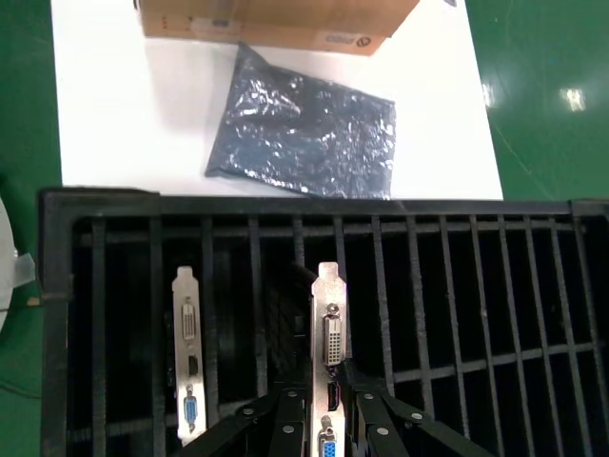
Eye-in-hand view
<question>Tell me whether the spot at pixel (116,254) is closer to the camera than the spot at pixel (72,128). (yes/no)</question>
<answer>yes</answer>
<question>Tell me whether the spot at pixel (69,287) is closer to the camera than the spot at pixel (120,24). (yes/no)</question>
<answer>yes</answer>
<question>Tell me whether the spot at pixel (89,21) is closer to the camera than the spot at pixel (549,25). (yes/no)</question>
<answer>yes</answer>
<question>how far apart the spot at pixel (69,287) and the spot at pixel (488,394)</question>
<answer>0.385 meters</answer>
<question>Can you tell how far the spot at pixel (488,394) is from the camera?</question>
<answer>0.372 meters</answer>
